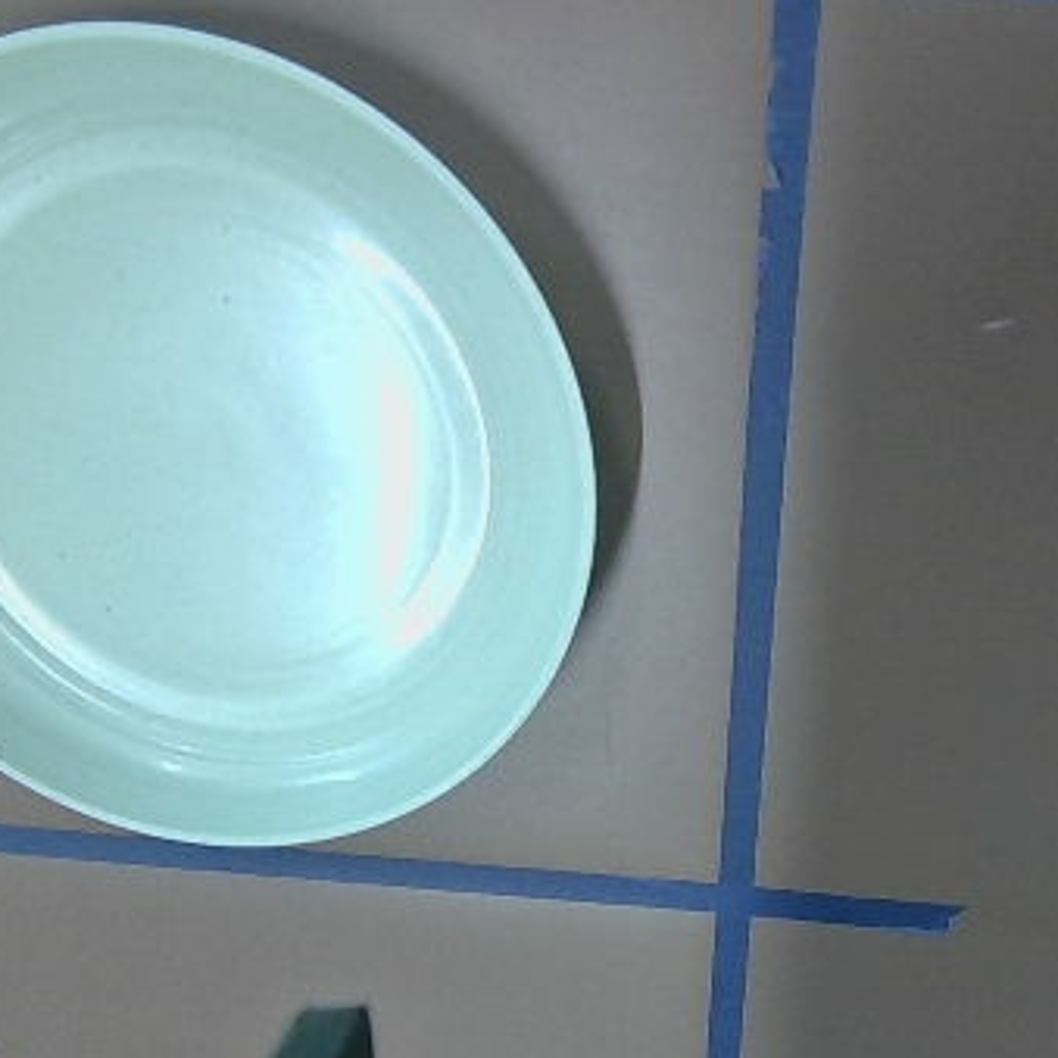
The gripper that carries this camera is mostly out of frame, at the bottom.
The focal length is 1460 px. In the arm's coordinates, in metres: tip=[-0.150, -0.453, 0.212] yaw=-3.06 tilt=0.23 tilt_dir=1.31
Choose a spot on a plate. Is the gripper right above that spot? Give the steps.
Plate: pixel (185, 435)
Spot straight below the gripper: (834, 481)
Gap right in the image: about -0.158 m
Gap up in the image: about 0.013 m
Image right, in the arm's axes = (cos(yaw), sin(yaw)) = (cos(-3.06), sin(-3.06)) = (-0.997, -0.082)
Image up, in the arm's axes = (-sin(yaw), cos(yaw)) = (0.082, -0.997)
Move = gap right * image right + gap up * image up = -0.158 * (-0.997, -0.082) + 0.013 * (0.082, -0.997) = (0.159, 0.000) m
Goal = tip + move = (-0.150, -0.453) + (0.159, 0.000) = (0.009, -0.453) m
Distance to move = sqrt(0.159^2 + 0.000^2) = 0.159 m
Lined up (within 0.02 m)? 0.159 >= 0.02, so no
